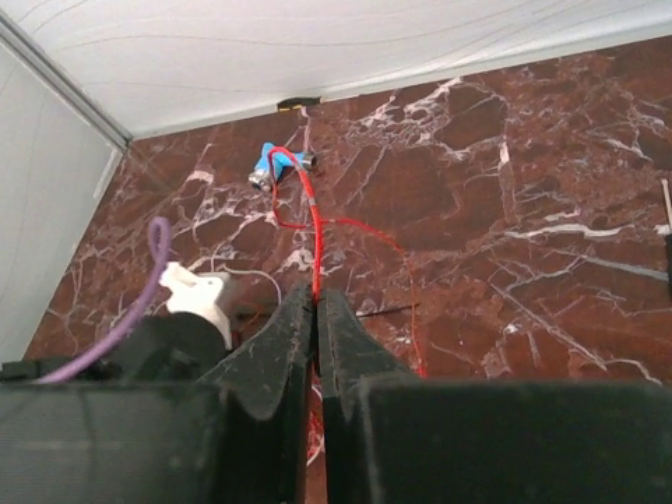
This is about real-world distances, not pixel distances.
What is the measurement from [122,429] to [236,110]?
98.5 cm

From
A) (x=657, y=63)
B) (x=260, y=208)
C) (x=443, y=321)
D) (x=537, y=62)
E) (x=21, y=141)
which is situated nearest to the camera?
(x=443, y=321)

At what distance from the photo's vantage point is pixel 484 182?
660 mm

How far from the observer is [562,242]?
0.58m

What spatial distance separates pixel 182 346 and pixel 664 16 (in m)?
0.67

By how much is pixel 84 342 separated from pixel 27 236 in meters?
0.25

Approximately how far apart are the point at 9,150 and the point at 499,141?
790mm

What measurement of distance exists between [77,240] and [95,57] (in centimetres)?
33.1

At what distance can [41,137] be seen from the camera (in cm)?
95.5

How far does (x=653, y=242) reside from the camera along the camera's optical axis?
1.763ft

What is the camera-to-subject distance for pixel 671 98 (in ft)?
2.00

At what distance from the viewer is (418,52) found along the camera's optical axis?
0.78m

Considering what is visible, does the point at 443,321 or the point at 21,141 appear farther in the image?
the point at 21,141

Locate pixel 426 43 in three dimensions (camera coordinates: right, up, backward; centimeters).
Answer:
(12.8, 29.5, -76.7)

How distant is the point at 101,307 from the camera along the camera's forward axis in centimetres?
84.2

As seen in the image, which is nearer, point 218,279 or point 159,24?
point 218,279

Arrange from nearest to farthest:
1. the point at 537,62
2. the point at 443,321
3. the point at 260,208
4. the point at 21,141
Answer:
the point at 443,321 < the point at 537,62 < the point at 260,208 < the point at 21,141

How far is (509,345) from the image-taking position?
21.48 inches

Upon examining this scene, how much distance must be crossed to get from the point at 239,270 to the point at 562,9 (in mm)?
538

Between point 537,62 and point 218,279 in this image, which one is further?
point 537,62

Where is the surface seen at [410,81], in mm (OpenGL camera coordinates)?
(110, 253, -808)

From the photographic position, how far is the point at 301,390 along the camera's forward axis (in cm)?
8.1

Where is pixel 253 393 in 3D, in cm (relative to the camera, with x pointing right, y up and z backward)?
(-1.2, -2.0, -7.8)
